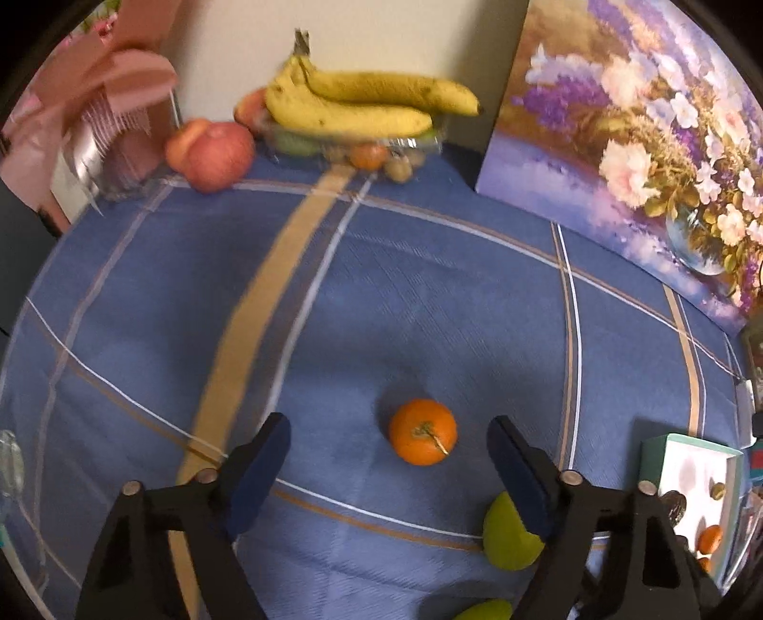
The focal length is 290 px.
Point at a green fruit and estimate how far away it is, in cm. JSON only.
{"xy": [510, 547], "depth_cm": 11.0}
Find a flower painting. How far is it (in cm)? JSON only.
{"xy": [610, 162], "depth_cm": 18.5}
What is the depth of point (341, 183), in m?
0.25
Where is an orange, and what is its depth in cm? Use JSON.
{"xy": [422, 429], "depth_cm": 13.8}
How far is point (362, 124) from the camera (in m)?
0.21
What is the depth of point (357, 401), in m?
0.17
